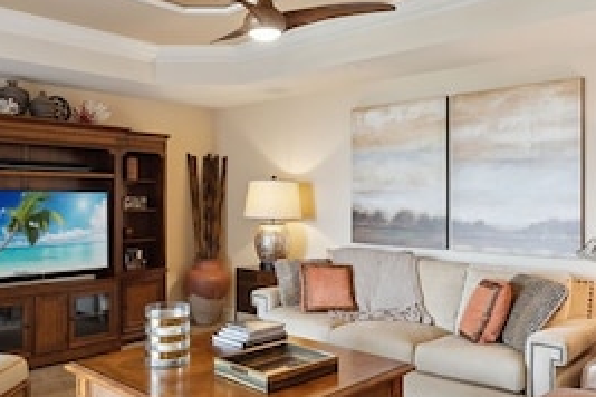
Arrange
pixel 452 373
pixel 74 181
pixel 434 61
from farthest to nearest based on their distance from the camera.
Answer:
pixel 74 181
pixel 434 61
pixel 452 373

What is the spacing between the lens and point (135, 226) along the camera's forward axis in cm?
547

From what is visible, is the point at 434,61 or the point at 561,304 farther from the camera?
the point at 434,61

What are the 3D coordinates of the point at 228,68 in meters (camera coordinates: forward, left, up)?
(4.78, 0.60, 1.09)

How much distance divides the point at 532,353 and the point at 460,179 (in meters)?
1.53

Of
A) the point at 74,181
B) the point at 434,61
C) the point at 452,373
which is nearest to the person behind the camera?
the point at 452,373

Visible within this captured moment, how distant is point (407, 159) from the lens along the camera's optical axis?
4.51 meters

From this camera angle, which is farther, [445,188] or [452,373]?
[445,188]

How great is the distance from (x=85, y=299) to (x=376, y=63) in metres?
3.00

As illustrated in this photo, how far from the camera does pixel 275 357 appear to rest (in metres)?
2.55

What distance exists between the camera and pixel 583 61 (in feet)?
12.4

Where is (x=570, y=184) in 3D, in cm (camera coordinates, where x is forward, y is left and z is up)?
(377, -171, 9)

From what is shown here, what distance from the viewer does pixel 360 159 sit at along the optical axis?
4798 millimetres

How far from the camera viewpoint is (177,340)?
8.38ft

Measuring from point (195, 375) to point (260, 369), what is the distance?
301 millimetres

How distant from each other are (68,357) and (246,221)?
2139mm

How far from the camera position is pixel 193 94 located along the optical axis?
5.25 meters

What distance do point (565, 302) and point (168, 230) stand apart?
12.1ft

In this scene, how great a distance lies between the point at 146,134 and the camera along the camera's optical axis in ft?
16.7

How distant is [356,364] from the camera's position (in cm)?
266

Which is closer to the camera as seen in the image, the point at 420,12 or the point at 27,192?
the point at 420,12

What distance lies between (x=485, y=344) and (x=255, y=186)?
95.1 inches

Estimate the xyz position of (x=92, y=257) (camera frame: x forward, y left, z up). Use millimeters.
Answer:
(4853, 1790, -513)
